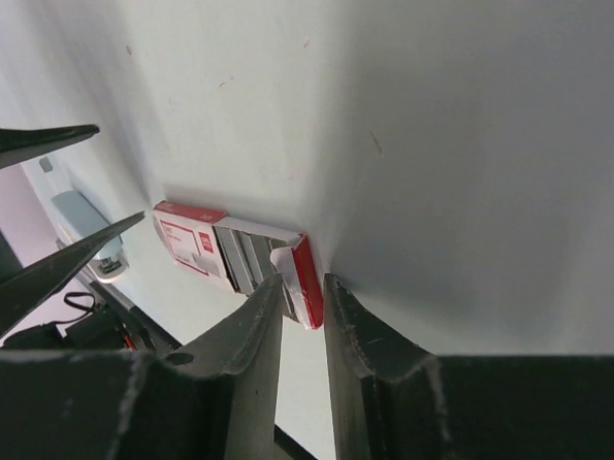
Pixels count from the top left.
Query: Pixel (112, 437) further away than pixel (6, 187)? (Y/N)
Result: N
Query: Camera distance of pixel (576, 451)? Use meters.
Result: about 0.029 m
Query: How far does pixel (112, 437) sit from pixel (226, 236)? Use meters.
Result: about 0.154 m
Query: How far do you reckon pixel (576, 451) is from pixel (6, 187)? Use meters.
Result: about 0.844 m
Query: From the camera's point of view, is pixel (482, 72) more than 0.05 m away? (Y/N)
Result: Y
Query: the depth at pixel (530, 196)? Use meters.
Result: about 0.083 m
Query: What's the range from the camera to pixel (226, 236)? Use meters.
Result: about 0.182 m
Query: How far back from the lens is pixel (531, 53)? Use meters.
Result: about 0.072 m
